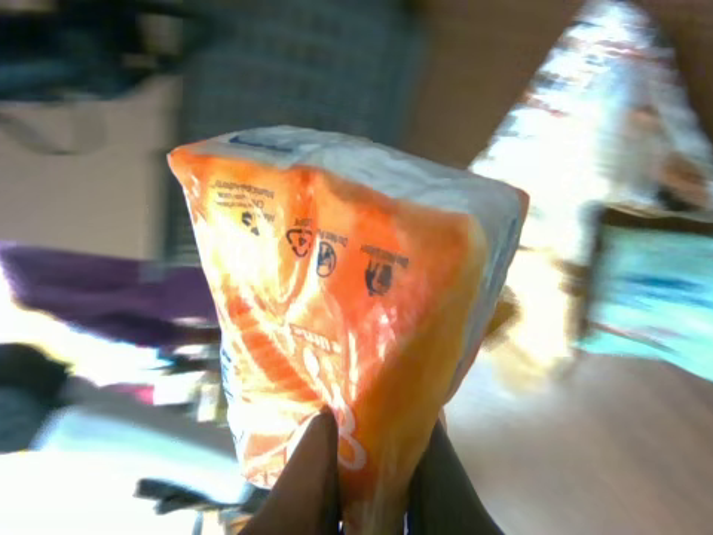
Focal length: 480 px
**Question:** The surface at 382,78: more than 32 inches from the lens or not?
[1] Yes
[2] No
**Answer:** [2]

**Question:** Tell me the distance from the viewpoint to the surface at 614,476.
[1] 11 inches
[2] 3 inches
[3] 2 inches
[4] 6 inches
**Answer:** [1]

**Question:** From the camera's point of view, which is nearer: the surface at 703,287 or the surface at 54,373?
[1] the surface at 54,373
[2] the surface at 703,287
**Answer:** [2]

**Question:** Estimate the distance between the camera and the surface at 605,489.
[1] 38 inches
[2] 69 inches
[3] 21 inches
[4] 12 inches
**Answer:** [4]

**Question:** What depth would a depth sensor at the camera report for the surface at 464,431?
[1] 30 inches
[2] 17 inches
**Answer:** [2]

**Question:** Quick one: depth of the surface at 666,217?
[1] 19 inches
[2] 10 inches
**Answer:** [2]

